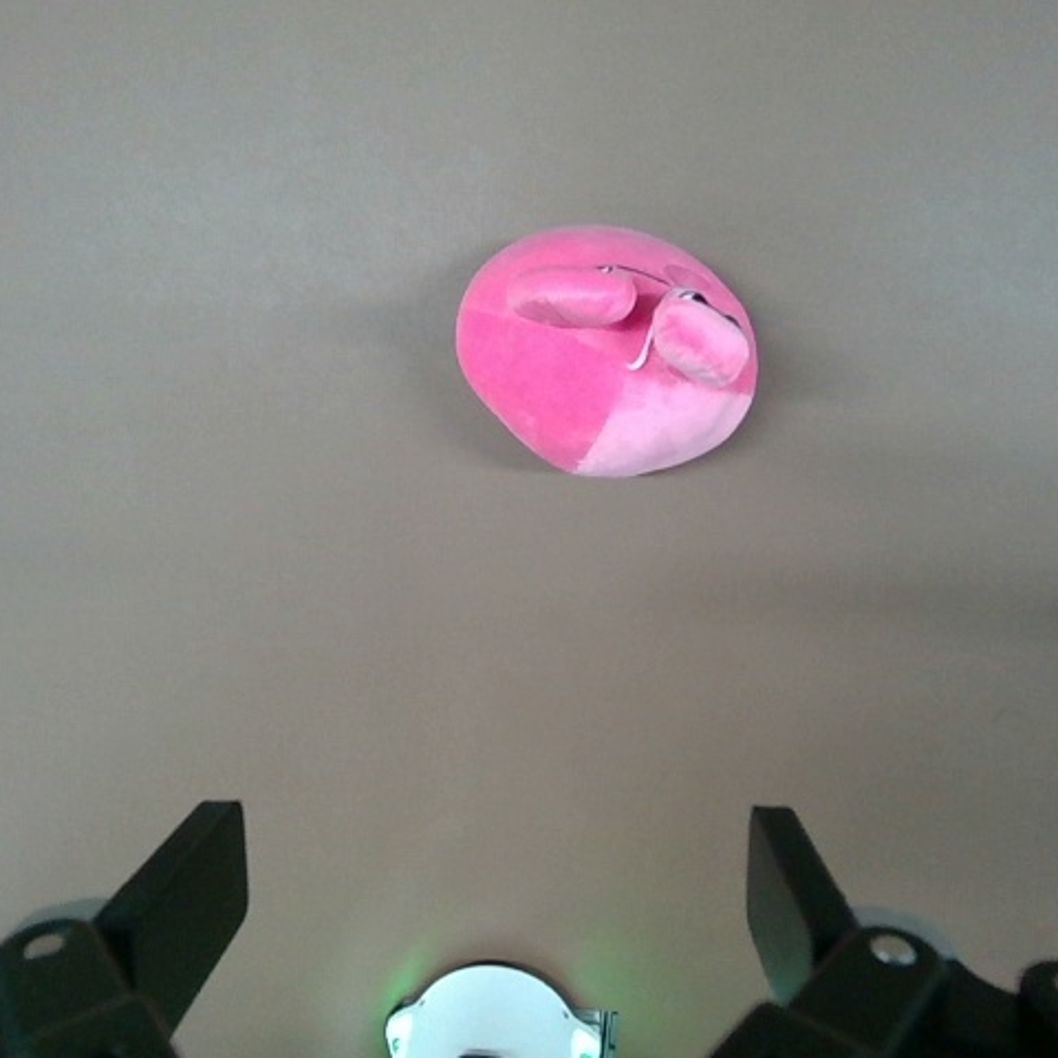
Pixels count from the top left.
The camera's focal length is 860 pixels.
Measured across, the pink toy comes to 16.9 centimeters.
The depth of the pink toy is 45.2 centimeters.
